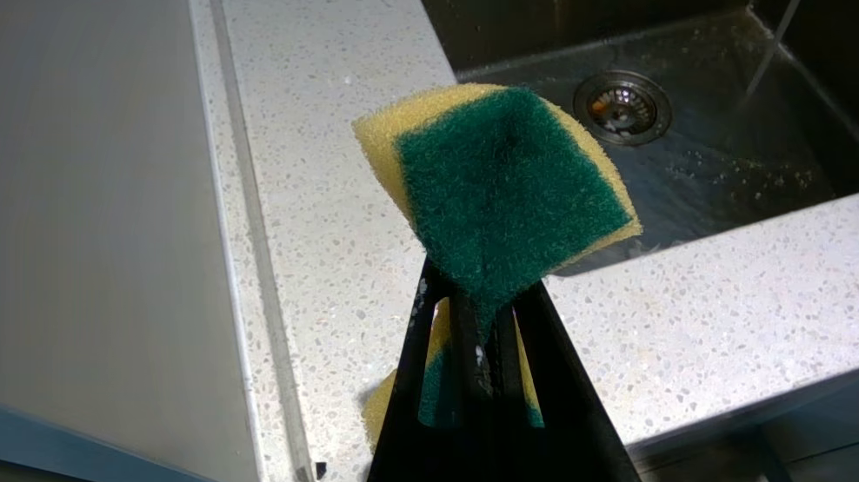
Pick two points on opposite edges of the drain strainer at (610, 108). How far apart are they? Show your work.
True size ≈ 12.0 cm
Opposite edges: (574, 108), (670, 108)
Apparent size = 670 - 574 = 96 px
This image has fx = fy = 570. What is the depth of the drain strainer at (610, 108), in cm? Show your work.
Depth = focal length × true size / apparent size = 570 × 12.0 / 96 = 71.2 cm
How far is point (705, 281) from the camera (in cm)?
28.9
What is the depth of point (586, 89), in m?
0.706
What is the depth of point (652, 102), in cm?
69.7
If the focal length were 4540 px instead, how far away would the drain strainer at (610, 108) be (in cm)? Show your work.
Depth = focal length × true size / apparent size = 4540 × 12.0 / 96 = 567.5 cm
